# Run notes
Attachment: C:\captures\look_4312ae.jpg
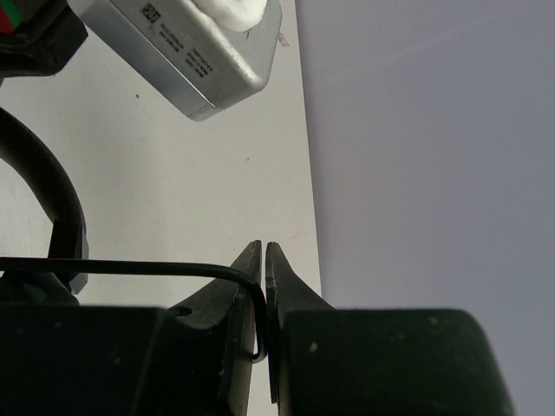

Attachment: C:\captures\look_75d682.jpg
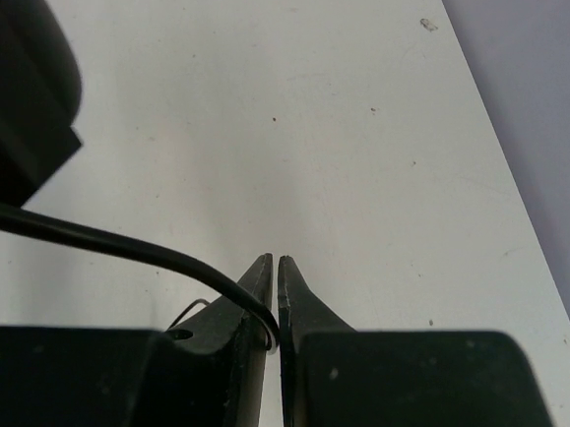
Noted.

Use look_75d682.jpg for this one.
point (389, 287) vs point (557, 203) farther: Point (557, 203)
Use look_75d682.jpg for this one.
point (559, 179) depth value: 51.0 cm
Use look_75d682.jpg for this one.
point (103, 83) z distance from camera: 42.5 cm
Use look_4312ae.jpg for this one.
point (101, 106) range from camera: 40.4 cm
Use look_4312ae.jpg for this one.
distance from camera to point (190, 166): 48.7 cm
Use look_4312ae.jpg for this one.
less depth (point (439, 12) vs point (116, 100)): Point (116, 100)
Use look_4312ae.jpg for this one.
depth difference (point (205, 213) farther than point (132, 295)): 8.5 cm
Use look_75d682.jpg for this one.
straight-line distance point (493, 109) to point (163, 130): 49.6 cm
